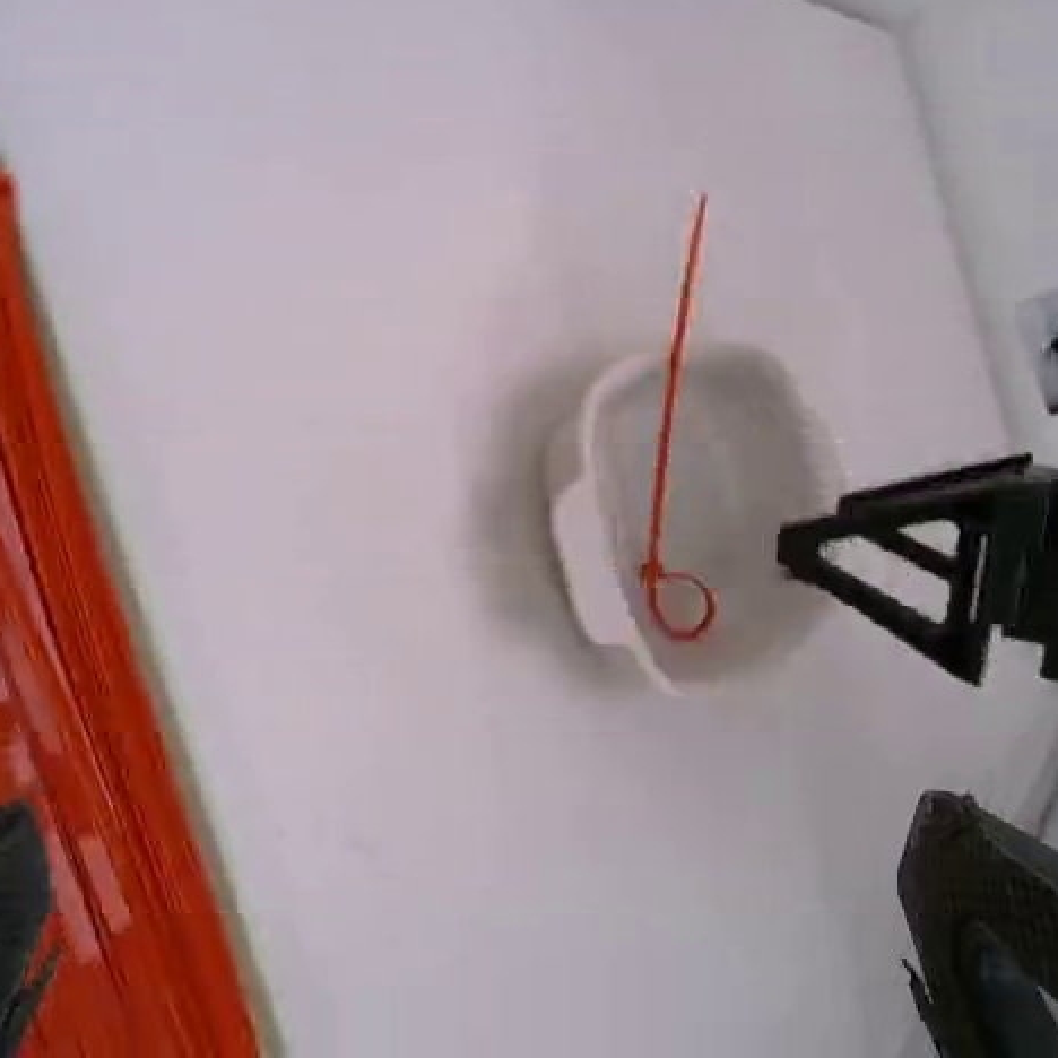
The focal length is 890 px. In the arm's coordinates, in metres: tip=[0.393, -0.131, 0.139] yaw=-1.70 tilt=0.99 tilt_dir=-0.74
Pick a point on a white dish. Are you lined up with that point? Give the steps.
White dish: pixel (586, 568)
Where the gripper would land if lowered straight down: (29, 820)
Offset right in the picture ≈ 0.165 m
Offset up in the picture ≈ 0.084 m
Picture right, in the arm's axes = (cos(yaw), sin(yaw)) = (cos(-1.70), sin(-1.70)) = (-0.129, -0.992)
Picture up, in the arm's axes = (-sin(yaw), cos(yaw)) = (0.992, -0.129)
Move = offset right · picture right + offset up · picture up = 0.165 · (-0.129, -0.992) + 0.084 · (0.992, -0.129) = (0.062, -0.175) m
New position = tip + move = (0.393, -0.131) + (0.062, -0.175) = (0.455, -0.306) m
Length of the move = √(0.062² + (-0.175)²) = 0.186 m
Lined up (within 0.02 m)? 0.186 ≥ 0.02, so no
